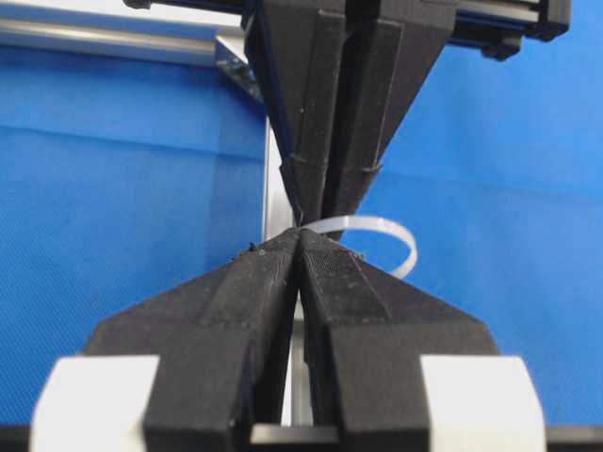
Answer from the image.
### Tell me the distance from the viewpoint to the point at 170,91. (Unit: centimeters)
around 31.4 centimeters

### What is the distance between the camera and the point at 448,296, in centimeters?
around 26.8 centimeters

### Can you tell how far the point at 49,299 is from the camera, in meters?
around 0.238 meters

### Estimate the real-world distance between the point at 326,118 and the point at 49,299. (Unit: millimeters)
around 137 millimeters

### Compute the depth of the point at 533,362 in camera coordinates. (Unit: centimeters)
around 25.5 centimeters

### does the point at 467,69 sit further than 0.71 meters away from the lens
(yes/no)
no

